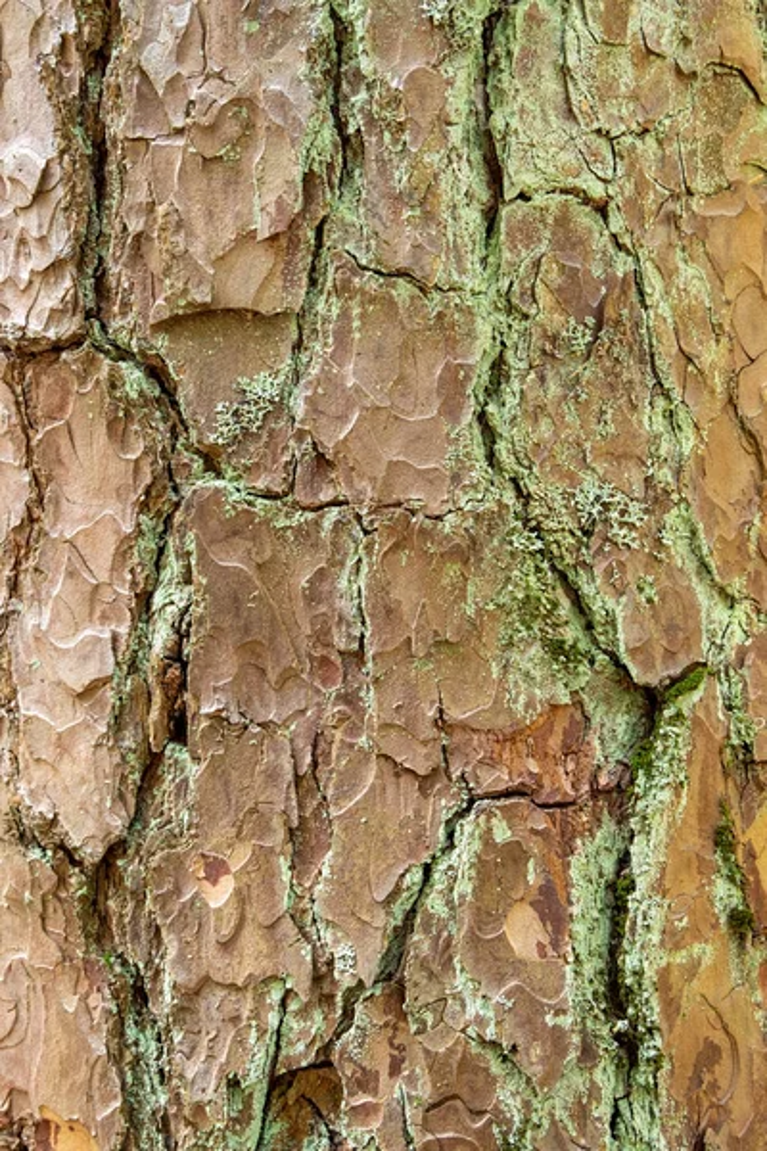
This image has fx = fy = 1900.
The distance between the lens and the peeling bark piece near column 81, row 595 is 24.8 inches.
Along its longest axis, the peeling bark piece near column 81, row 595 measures 6.5 inches.
